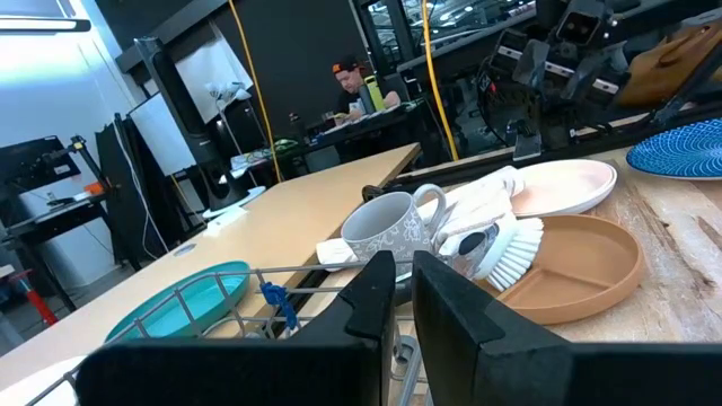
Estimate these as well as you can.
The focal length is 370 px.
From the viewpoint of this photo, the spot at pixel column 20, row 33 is 3.52 metres away.
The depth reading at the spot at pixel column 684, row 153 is 0.51 metres.
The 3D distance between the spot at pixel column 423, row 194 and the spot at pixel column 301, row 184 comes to 1.05 metres.
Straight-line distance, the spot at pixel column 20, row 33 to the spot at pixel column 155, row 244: 2.39 metres.
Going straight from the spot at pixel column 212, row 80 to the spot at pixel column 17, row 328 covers 2.90 metres.
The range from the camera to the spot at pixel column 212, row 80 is 4.15 metres.
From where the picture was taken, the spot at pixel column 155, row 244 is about 3.76 metres away.
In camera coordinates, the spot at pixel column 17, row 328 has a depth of 2.77 metres.
